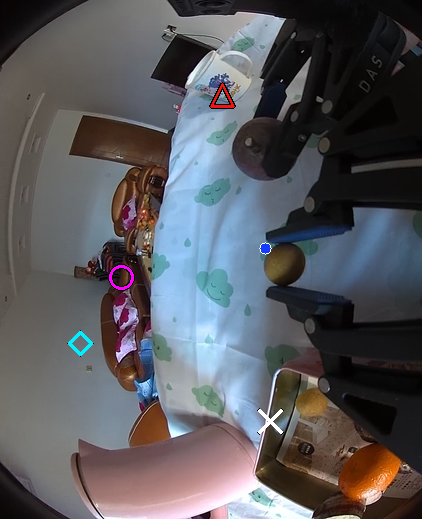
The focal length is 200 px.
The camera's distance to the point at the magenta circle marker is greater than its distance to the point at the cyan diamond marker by 92 centimetres.
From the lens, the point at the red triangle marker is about 27 centimetres away.
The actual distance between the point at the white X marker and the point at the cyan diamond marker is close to 325 centimetres.
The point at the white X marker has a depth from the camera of 12 centimetres.
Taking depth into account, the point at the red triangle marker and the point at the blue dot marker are 31 centimetres apart.
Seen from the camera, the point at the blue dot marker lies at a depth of 21 centimetres.
